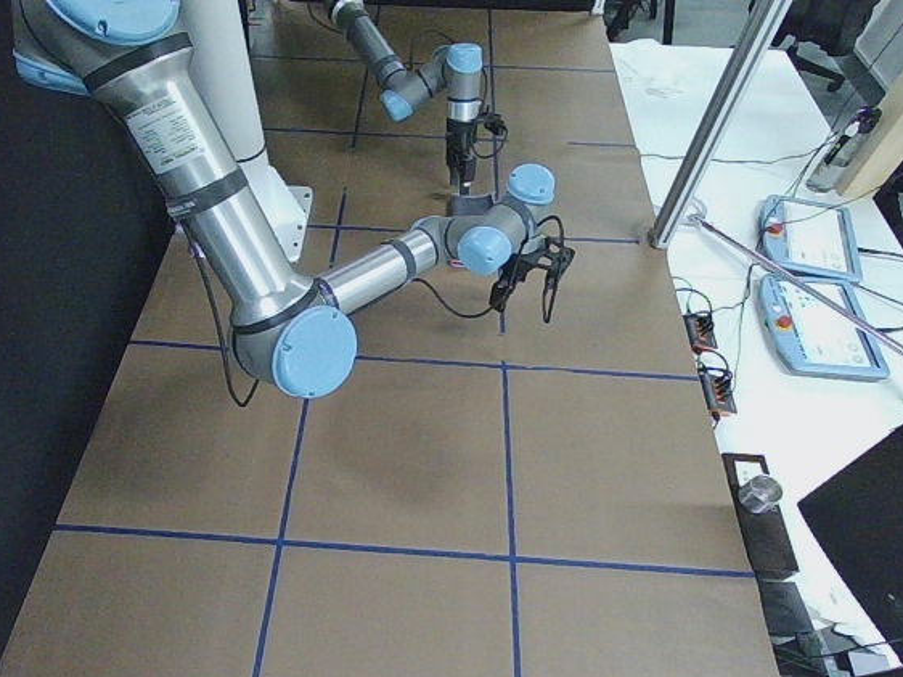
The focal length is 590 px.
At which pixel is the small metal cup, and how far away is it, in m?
(762, 494), 1.084 m
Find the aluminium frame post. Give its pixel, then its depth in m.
(759, 31), 1.026 m
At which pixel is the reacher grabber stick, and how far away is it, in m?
(696, 213), 1.655 m
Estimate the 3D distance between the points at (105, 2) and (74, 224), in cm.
74.8
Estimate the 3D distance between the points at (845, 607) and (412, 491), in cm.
78.2
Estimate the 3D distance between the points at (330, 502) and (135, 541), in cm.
33.9
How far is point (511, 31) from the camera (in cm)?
206.6
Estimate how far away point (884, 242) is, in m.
1.611
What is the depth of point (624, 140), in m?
1.699
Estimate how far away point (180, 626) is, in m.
0.944
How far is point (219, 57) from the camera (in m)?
1.087
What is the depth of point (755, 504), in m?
1.075
